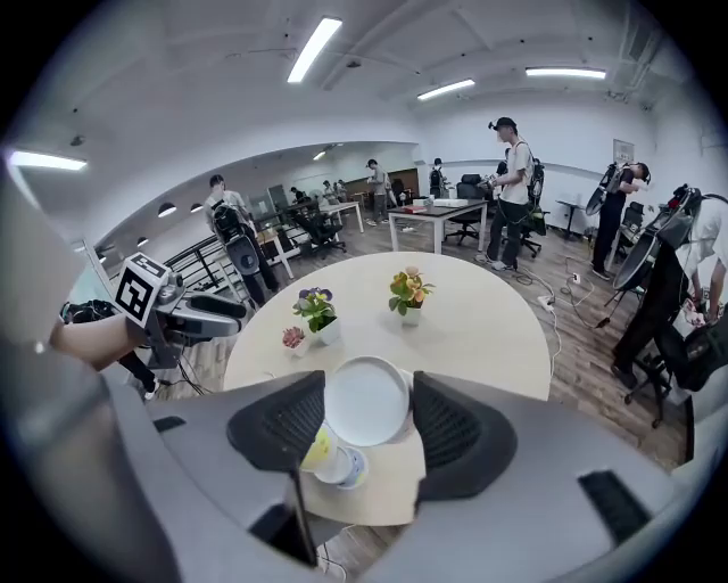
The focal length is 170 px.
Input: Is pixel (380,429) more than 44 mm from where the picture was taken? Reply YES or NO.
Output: YES.
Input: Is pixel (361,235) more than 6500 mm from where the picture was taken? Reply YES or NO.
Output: NO.
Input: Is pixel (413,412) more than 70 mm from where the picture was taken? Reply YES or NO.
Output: YES.
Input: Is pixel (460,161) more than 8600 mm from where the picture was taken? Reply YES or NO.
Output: NO.
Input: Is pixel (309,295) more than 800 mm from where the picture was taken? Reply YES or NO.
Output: NO.
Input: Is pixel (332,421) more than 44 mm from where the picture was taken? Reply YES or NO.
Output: YES.
